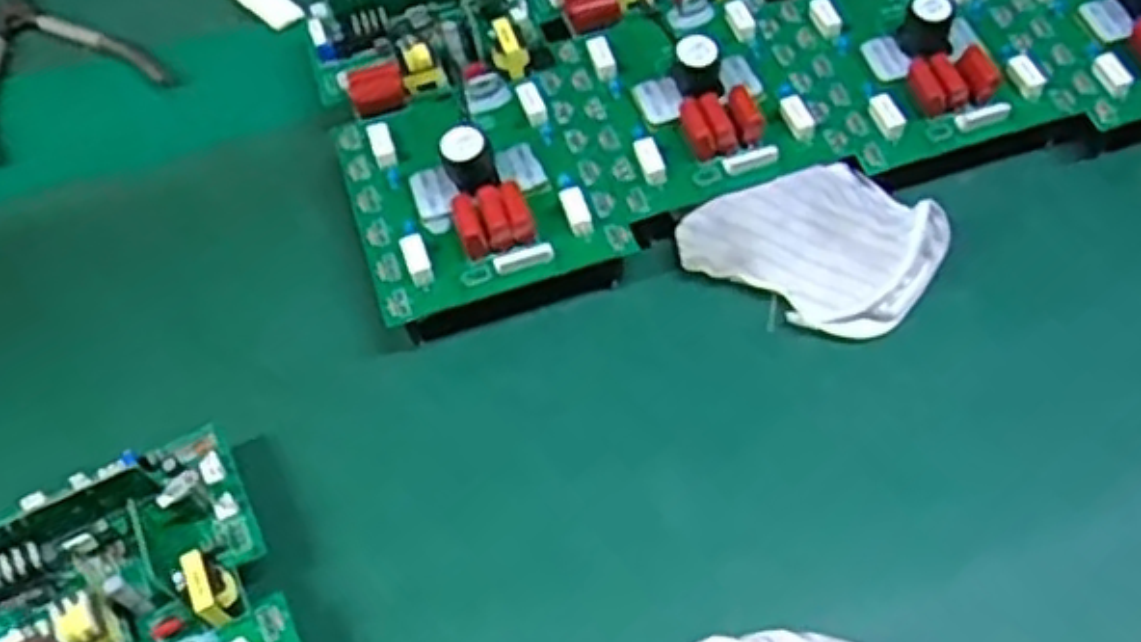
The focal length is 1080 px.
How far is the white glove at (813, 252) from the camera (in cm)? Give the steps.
Endpoints: (693, 208), (917, 302)
Real size ≈ 12.4 cm
Apparent size = sqrt((917 - 693)^2 + (302 - 208)^2) = 243 px
Depth = focal length * real size / apparent size = 1080 * 12.4 / 243 = 55.1 cm
